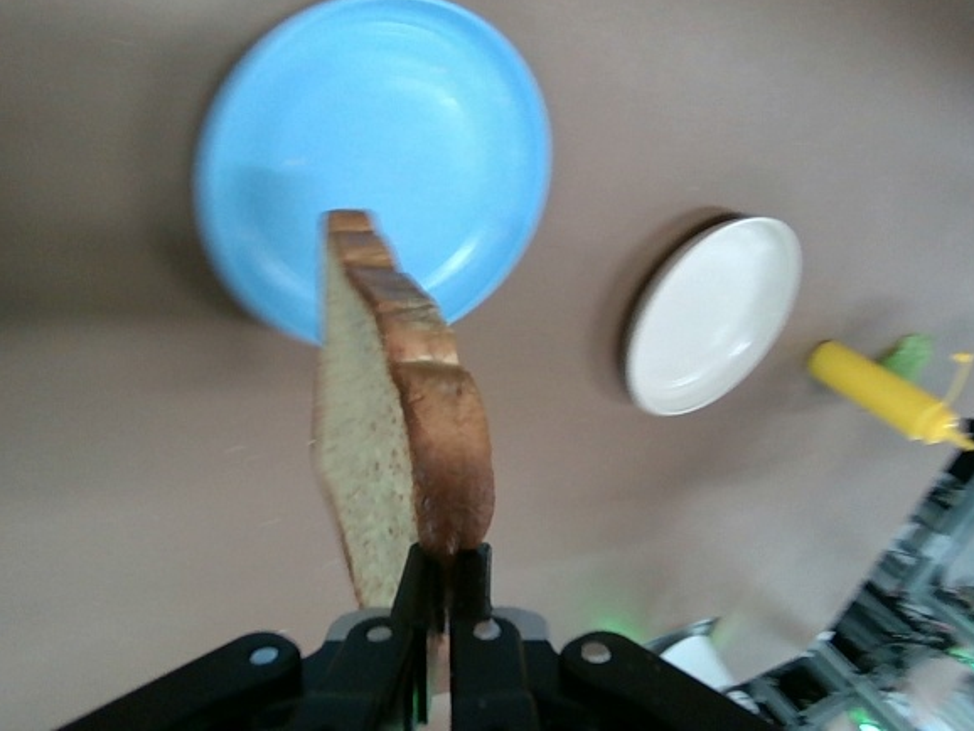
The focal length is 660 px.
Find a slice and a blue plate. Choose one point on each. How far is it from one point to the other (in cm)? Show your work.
Slice: at (403, 445), depth ≈ 15.3 cm
Blue plate: at (385, 103), depth ≈ 35.3 cm
Offset across the image ≈ 15.5 cm
Depth offset = 35.3 - 15.3 = 20.0 cm
Total distance = √(offset across the image² + depth offset²) = √(15.5² + 20.0²) = 25.3 cm
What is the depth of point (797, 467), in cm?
88.3
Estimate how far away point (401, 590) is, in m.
0.14
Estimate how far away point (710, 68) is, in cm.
46.4
